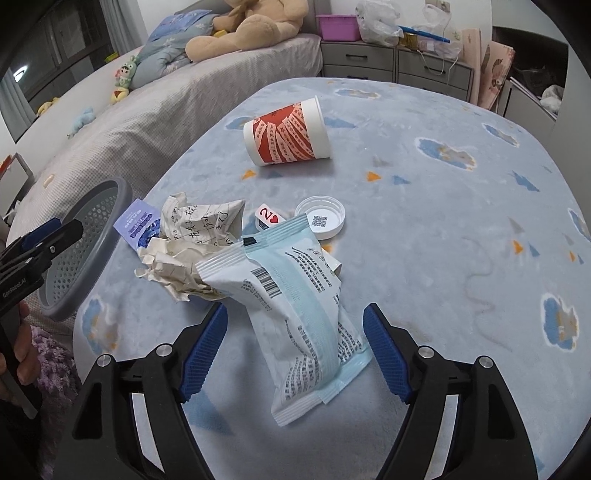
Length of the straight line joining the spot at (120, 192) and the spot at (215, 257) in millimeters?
261
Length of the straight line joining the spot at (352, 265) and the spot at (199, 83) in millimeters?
693
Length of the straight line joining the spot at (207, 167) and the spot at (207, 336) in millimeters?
237
